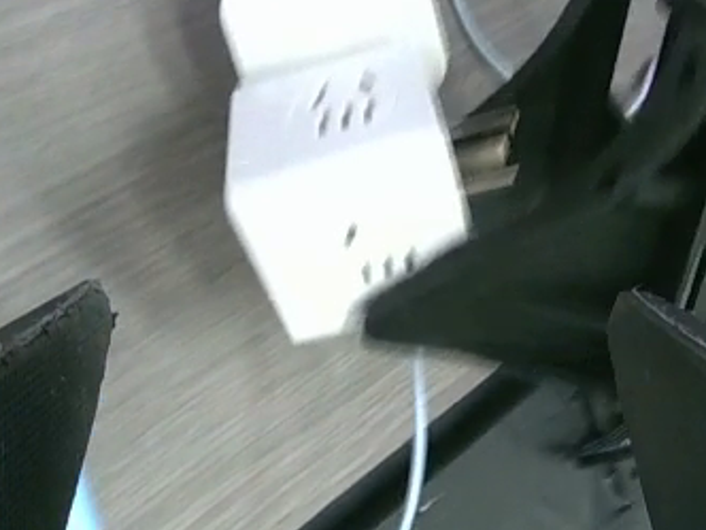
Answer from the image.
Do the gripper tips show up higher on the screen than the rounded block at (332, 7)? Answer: No.
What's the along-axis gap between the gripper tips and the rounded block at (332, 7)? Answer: Counting only the direction the gripper points, the rounded block at (332, 7) is ahead of the jaw tips by 0.132m.
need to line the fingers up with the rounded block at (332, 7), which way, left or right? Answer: The rounded block at (332, 7) is positioned to the gripper's left.
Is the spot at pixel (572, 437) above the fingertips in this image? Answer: No.
